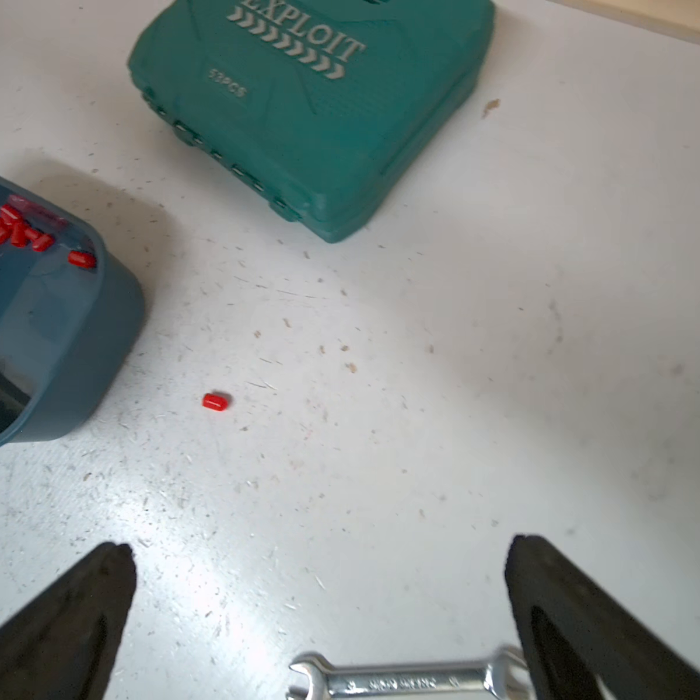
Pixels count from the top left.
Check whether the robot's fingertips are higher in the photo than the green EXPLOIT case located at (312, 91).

No.

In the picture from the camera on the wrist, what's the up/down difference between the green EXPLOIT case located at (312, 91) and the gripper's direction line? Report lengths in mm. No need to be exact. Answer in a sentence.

The vertical component of the green EXPLOIT case's offset from the gripper axis, in the wrist image, is 113 mm up.

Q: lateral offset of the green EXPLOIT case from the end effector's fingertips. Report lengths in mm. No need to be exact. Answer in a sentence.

Lining my fingers up with the green EXPLOIT case takes a sideways move of 2 mm to the left.

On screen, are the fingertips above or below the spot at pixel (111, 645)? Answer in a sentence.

In the photo, the fingertips are above the spot at pixel (111, 645).

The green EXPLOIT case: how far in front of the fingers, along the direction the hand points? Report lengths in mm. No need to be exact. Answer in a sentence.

Measured along the approach axis, the fingertips are short of the green EXPLOIT case by 263 mm.

